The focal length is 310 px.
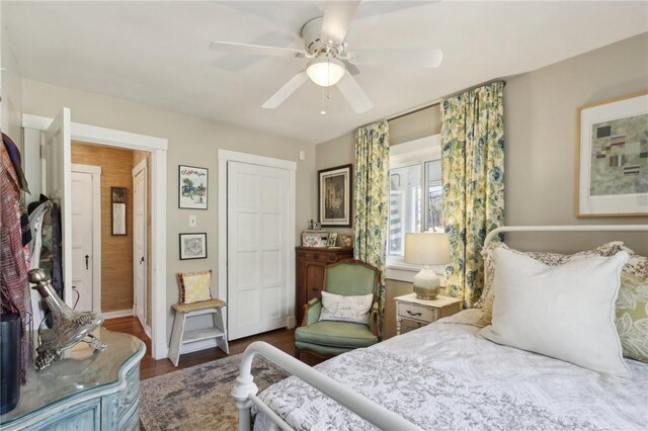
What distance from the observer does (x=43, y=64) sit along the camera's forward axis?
2180mm

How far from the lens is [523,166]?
2.34 meters

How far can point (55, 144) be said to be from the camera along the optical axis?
2.10 m

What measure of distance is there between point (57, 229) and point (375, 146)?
2775mm

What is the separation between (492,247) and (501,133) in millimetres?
898

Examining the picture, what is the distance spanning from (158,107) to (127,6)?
1.55 m

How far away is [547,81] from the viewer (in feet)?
7.28

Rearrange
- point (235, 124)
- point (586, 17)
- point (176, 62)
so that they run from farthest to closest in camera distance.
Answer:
point (235, 124), point (176, 62), point (586, 17)

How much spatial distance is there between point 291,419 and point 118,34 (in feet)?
7.26

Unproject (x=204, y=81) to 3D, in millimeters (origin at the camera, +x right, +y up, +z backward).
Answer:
(-939, 1050, -2424)

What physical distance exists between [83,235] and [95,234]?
135 mm

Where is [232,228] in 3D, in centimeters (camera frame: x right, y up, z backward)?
(-104, -14, -353)

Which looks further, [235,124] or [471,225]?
[235,124]

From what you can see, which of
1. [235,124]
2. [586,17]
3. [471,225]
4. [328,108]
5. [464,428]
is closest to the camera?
[464,428]

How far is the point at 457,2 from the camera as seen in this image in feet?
5.05

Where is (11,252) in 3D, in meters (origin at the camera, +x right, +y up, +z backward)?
(-1.06, -0.13, -1.05)

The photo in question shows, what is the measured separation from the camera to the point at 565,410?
1.04 m

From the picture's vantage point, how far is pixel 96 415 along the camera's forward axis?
1033mm

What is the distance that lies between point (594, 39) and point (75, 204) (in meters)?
5.57

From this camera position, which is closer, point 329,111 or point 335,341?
point 335,341

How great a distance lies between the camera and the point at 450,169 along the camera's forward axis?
8.86ft

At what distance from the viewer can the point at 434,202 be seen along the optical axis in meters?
3.05

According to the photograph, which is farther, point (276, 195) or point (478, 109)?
point (276, 195)
